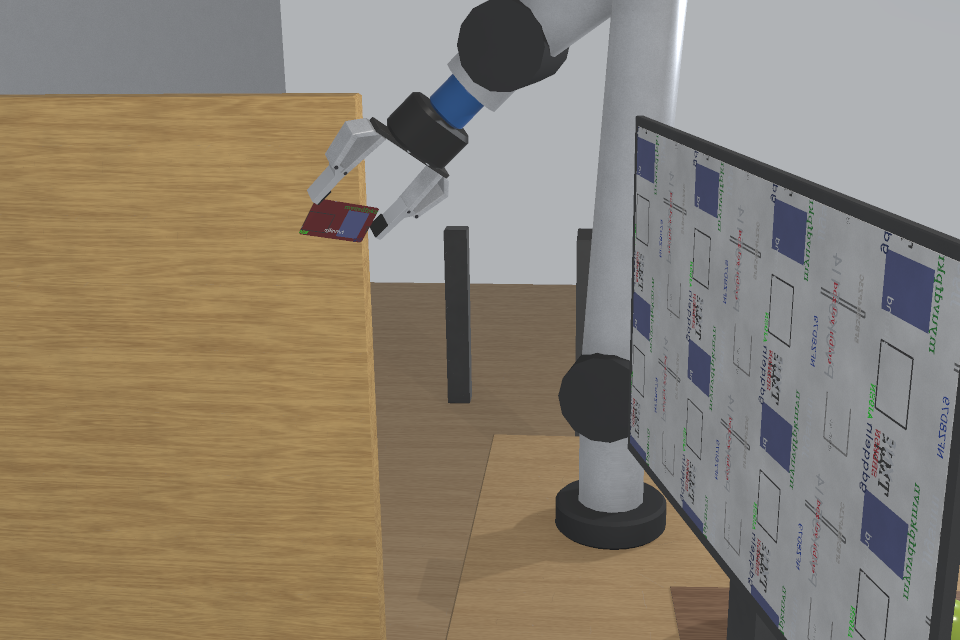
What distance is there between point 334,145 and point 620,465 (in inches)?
18.98

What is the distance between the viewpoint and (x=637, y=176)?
3.729 ft

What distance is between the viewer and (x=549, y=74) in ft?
4.337

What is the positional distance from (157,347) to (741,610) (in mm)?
1204

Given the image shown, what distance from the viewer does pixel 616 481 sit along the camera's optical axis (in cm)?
132.2

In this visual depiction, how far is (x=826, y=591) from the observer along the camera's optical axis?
800 mm

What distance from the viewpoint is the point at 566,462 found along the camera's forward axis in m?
1.551

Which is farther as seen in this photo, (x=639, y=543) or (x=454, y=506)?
(x=454, y=506)

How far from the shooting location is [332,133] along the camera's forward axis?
176.8cm

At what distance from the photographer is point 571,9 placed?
47.61 inches

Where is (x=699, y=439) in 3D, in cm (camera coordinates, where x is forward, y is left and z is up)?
(102.0, -19.2, -10.5)

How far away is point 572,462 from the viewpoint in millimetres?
1551

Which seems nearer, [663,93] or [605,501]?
[663,93]

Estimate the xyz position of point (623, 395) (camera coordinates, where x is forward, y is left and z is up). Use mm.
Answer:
(1268, -156, -82)

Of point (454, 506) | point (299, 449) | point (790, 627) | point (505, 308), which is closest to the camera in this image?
point (790, 627)

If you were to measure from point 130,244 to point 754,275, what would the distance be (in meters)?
1.240

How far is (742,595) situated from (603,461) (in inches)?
14.11
